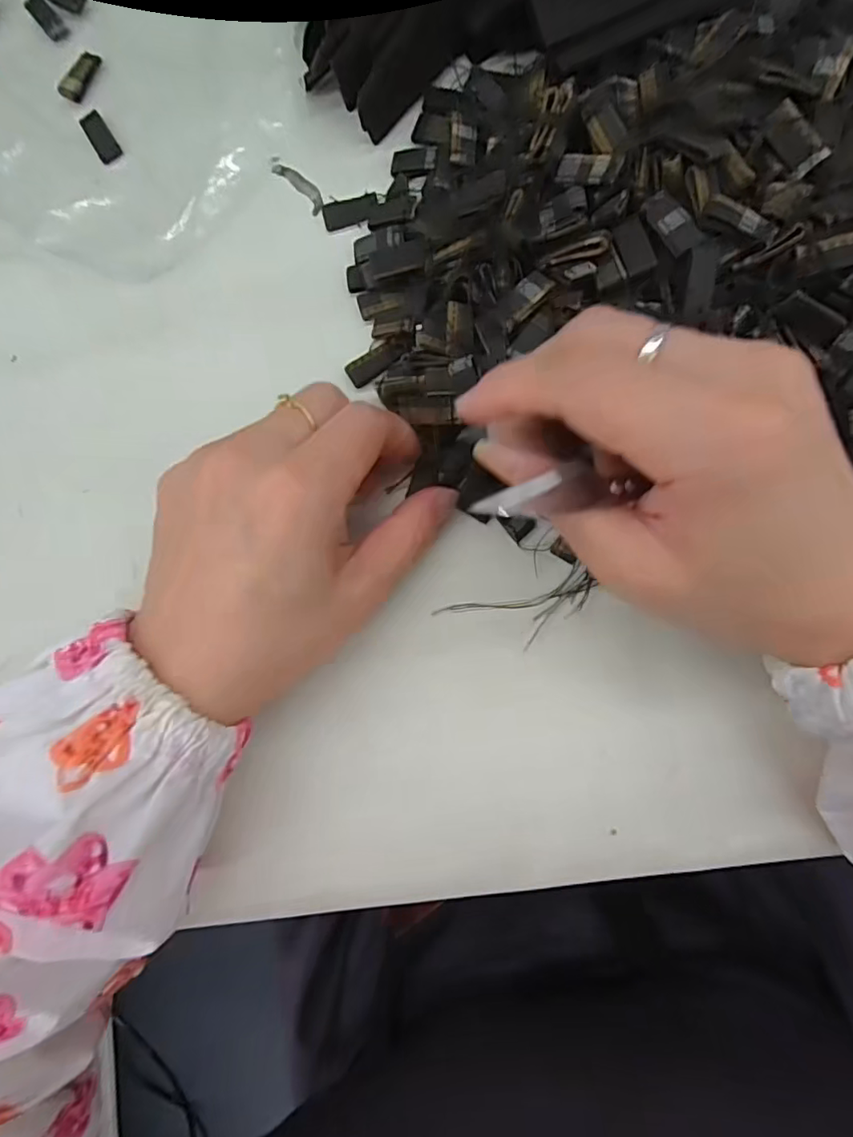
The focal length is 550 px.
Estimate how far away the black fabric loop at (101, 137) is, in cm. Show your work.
Endpoints: (86, 115), (115, 161)
Actual span ≈ 2.5 cm
Span in pixels = √((115 - 86)² + (161 - 115)²) = 54 px
Depth = focal length · actual span / span in pixels = 550 · 2.5 / 54 = 25.5 cm
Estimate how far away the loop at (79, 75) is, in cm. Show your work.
Endpoints: (92, 53), (66, 100)
Actual span ≈ 2.4 cm
Span in pixels = √((92 - 66)² + (100 - 53)²) = 54 px
Depth = focal length · actual span / span in pixels = 550 · 2.4 / 54 = 24.4 cm
